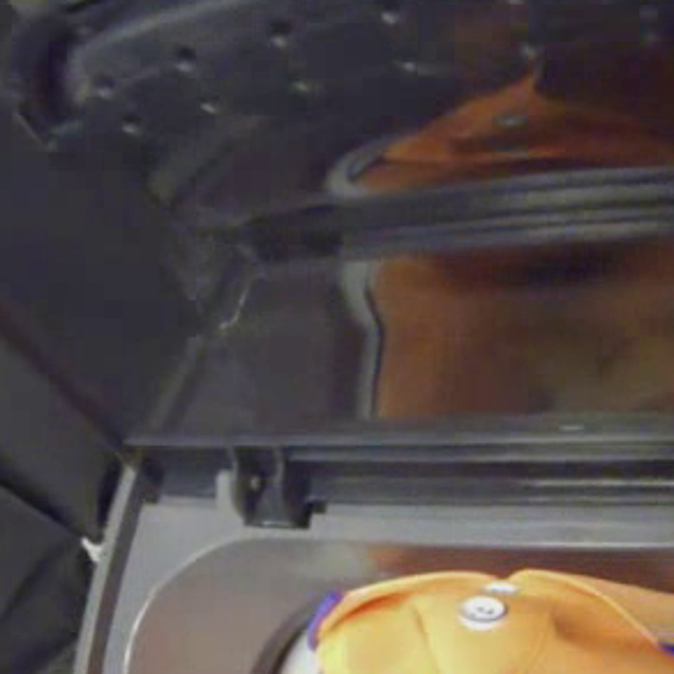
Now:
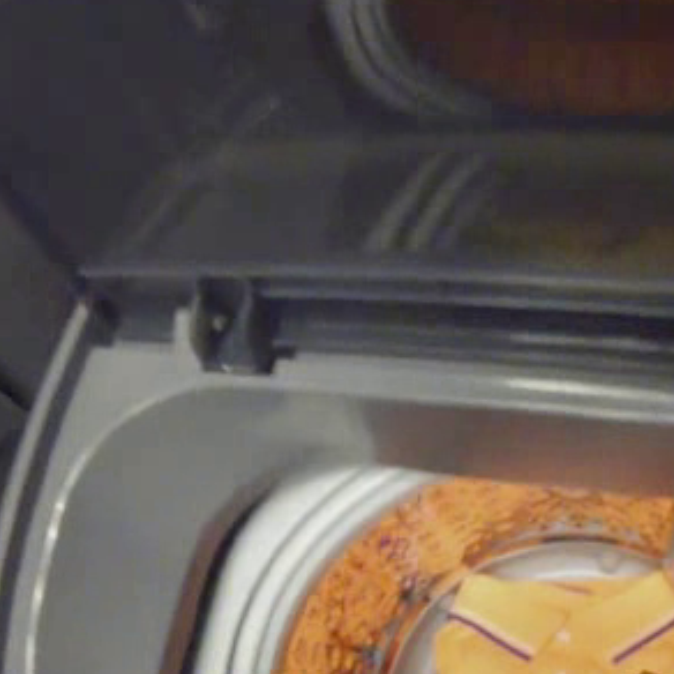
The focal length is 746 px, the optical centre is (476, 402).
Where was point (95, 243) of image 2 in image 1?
[133, 410]
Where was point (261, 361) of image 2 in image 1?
[297, 514]
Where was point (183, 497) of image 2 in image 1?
[238, 628]
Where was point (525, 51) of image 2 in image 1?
[492, 262]
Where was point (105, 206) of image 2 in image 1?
[142, 387]
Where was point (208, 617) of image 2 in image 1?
out of view
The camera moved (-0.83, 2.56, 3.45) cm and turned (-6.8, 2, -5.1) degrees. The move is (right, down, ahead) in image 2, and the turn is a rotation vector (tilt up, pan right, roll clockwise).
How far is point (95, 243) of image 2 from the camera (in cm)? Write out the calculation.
In image 1: (133, 410)
Lens distortion: too large to triangulate
Depth by eye ≈ 22.5 cm
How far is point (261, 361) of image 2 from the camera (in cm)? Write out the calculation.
In image 1: (297, 514)
Lens distortion: too large to triangulate
Depth by eye ≈ 25.1 cm
